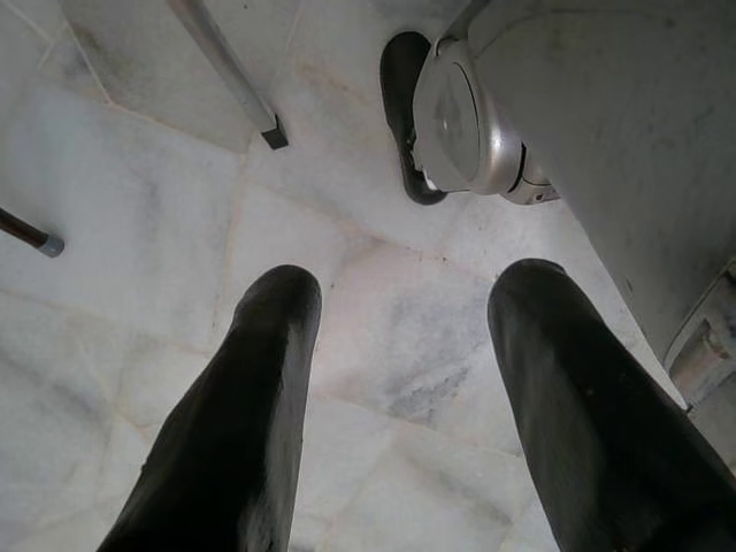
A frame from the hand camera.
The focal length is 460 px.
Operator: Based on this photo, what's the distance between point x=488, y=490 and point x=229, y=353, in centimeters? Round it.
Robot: Around 74 cm
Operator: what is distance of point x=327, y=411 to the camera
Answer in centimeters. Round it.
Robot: Around 67 cm
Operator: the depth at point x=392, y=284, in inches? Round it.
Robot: Around 24 in
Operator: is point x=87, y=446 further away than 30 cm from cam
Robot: Yes
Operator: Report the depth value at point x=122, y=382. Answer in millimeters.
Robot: Around 657 mm
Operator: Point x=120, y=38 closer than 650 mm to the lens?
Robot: Yes
